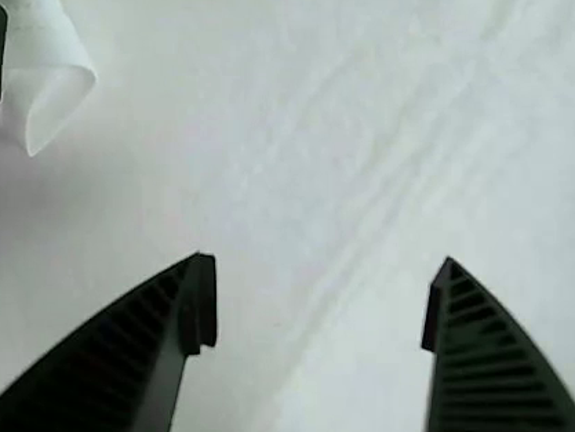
Measured from the camera, the surface at (299, 101) is 19.9 cm away.
In the depth comparison of the surface at (463, 101) and the surface at (537, 334), the closer one is the surface at (463, 101).
From the lens, the surface at (385, 228) is about 21.6 cm away.
Relative to the camera, the surface at (137, 51) sits at a depth of 19.0 cm.
Seen from the camera, the surface at (312, 159) lies at a depth of 20.5 cm.
Measured from the camera, the surface at (93, 267) is 21.5 cm away.
